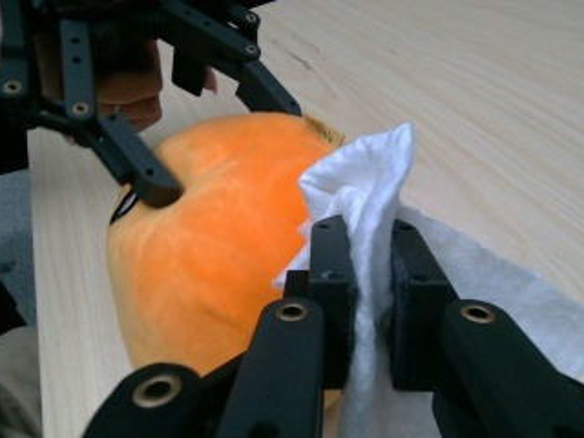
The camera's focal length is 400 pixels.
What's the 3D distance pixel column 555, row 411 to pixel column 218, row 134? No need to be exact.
15 centimetres
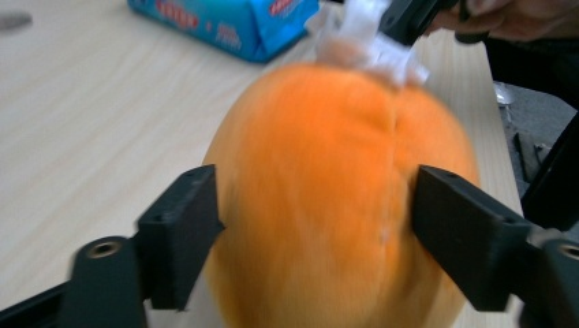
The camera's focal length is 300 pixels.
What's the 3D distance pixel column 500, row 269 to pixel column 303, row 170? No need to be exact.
6 centimetres
